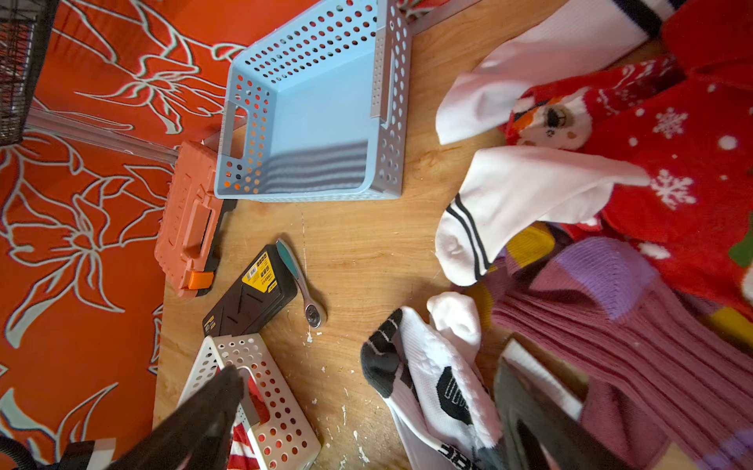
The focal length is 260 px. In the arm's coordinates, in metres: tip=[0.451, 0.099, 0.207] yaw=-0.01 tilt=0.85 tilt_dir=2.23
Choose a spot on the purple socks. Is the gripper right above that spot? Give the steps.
Purple socks: pixel (611, 325)
Where the gripper would land: (475, 323)
Offset right in the picture ≈ 0.082 m
Offset up in the picture ≈ 0.009 m
Picture right, in the arm's axes = (cos(yaw), sin(yaw)) = (cos(-0.01), sin(-0.01)) = (1.000, -0.010)
Picture up, in the arm's axes = (-sin(yaw), cos(yaw)) = (0.010, 1.000)
Move = offset right * picture right + offset up * picture up = 0.082 * (1.000, -0.010) + 0.009 * (0.010, 1.000) = (0.082, 0.008) m
Target = tip + move = (0.451, 0.099) + (0.082, 0.008) = (0.533, 0.107) m
Length of the move = sqrt(0.082^2 + 0.008^2) = 0.082 m
Lined up (within 0.02 m)? 0.082 >= 0.02, so no
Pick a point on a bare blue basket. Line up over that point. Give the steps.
Bare blue basket: pixel (310, 122)
Where the gripper would land: (475, 323)
Offset right in the picture ≈ -0.244 m
Offset up in the picture ≈ 0.260 m
Picture right, in the arm's axes = (cos(yaw), sin(yaw)) = (cos(-0.01), sin(-0.01)) = (1.000, -0.010)
Picture up, in the arm's axes = (-sin(yaw), cos(yaw)) = (0.010, 1.000)
Move = offset right * picture right + offset up * picture up = -0.244 * (1.000, -0.010) + 0.260 * (0.010, 1.000) = (-0.241, 0.262) m
Target = tip + move = (0.451, 0.099) + (-0.241, 0.262) = (0.210, 0.361) m
Length of the move = sqrt((-0.241)^2 + 0.262^2) = 0.356 m
Lined up before the move (within 0.02 m)? 0.356 >= 0.02, so no
